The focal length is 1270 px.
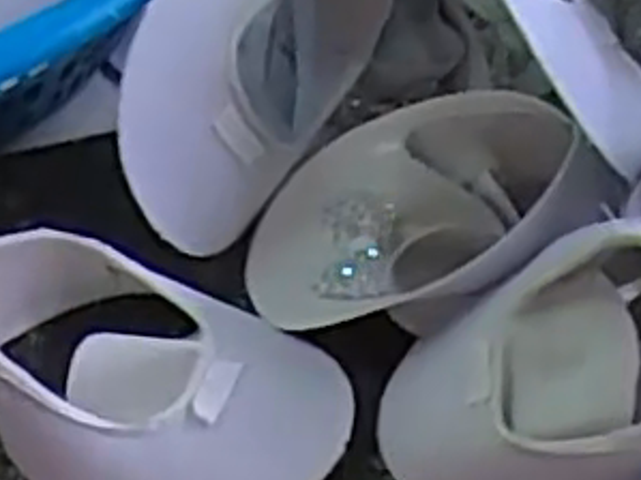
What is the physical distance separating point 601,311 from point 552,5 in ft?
0.41

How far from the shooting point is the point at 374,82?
0.61m

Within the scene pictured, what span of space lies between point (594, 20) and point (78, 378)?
0.25 meters

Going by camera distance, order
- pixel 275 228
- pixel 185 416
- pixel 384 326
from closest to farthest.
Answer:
pixel 185 416, pixel 384 326, pixel 275 228

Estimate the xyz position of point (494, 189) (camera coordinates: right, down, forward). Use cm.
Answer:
(7.7, -2.2, 56.2)

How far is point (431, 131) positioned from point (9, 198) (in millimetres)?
203

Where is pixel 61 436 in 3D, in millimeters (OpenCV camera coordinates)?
(-97, 73, 476)

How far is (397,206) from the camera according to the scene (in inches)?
22.24

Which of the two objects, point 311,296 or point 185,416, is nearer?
point 185,416

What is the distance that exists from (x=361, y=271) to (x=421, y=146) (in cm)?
6.8

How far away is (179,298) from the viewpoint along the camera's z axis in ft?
1.75

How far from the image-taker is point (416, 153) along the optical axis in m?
0.57

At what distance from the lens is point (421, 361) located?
505mm

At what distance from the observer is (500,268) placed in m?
0.51

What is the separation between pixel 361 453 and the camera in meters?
0.51

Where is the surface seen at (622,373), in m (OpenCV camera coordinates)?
(0.108, 0.048, 0.452)

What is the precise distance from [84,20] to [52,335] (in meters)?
0.13

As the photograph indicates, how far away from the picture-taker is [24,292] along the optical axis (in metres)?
0.53

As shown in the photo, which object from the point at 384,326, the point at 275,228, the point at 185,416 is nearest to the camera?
the point at 185,416

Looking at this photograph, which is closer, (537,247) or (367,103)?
(537,247)

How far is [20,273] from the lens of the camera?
1.700 feet

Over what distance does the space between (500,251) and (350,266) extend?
0.07 m

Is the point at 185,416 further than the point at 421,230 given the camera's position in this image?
No
